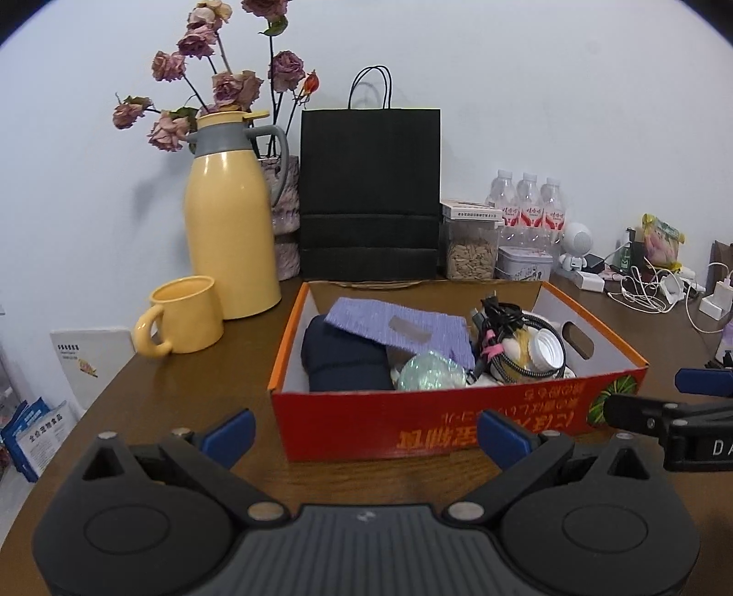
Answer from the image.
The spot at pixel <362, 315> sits 31cm from the camera.
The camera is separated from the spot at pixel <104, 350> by 81cm.
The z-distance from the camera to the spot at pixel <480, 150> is 62cm.
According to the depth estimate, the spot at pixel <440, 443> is 24cm from the camera.
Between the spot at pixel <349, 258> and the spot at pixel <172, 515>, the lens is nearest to the spot at pixel <172, 515>.
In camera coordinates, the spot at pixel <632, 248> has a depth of 66cm.
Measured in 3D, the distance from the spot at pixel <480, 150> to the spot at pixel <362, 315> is 54cm.
